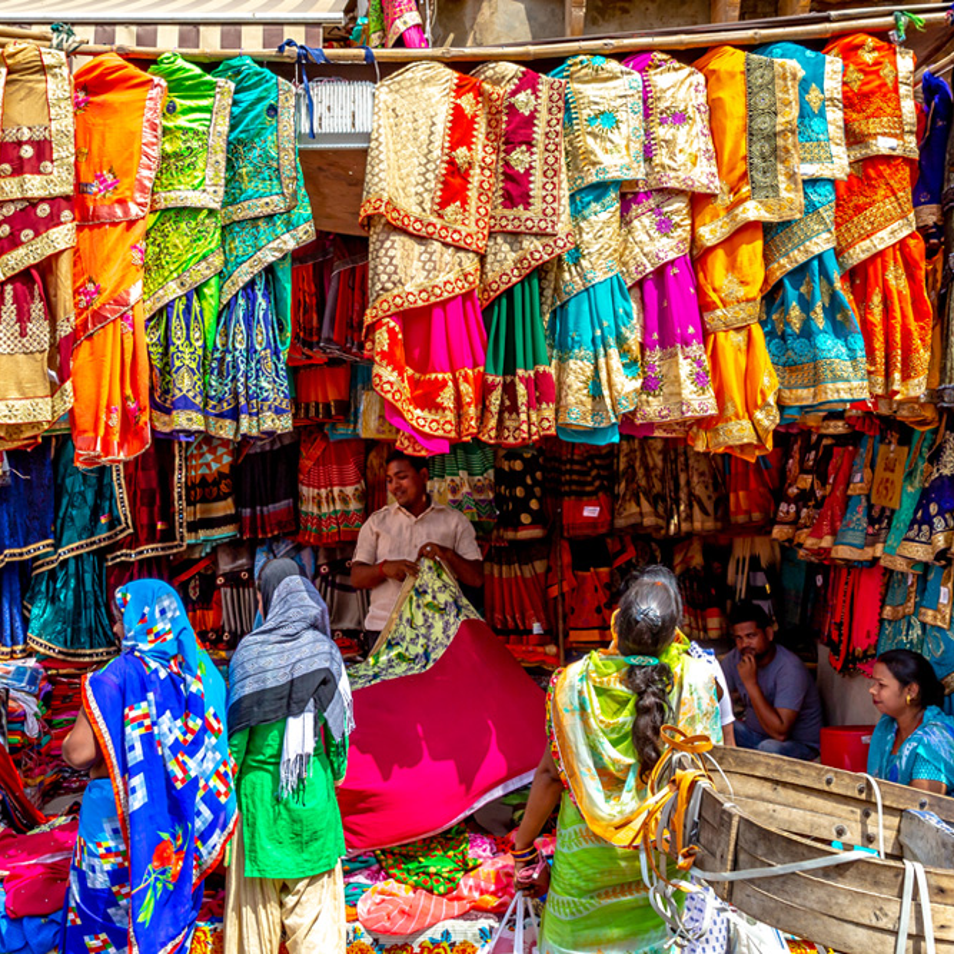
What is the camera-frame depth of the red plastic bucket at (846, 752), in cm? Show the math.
Edges: (819, 748), (869, 748)
Real size parallel to the image plane ≈ 23.0 cm
Size in pixels = 869 - 819 = 50 px
Focal length ≈ 1040 px
Depth = focal length × real size / size in pixels = 1040 × 23.0 / 50 = 478.4 cm
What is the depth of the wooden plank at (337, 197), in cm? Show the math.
Edges: (334, 149), (334, 232)
Real size parallel to the image plane ≈ 34.9 cm
Size in pixels = 232 - 149 = 83 px
Depth = focal length × real size / size in pixels = 1040 × 34.9 / 83 = 437.3 cm
